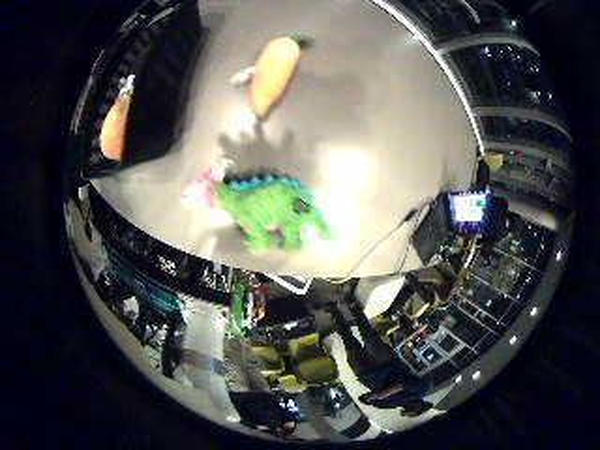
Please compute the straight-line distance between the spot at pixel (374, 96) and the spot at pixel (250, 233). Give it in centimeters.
Approximately 40.3 cm.

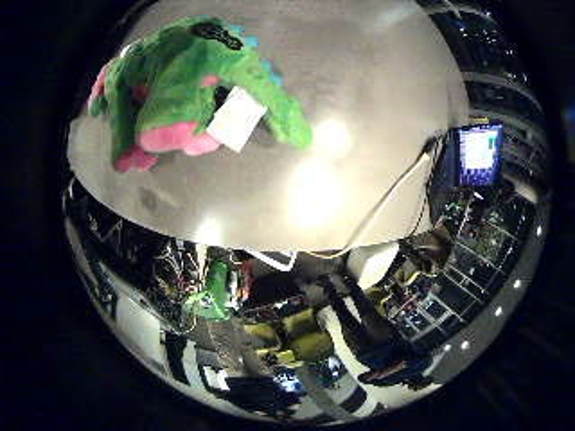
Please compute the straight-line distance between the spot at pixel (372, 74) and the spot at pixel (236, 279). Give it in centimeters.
Approximately 137.7 cm.

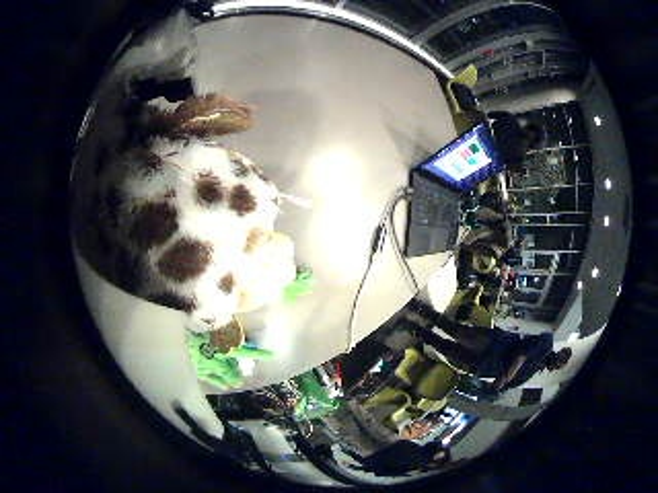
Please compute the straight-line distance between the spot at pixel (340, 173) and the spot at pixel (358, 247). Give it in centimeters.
Approximately 16.3 cm.

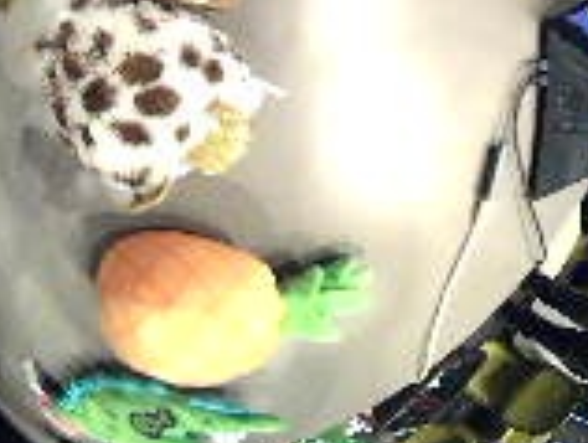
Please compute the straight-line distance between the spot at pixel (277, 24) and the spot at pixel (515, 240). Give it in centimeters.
Approximately 40.6 cm.

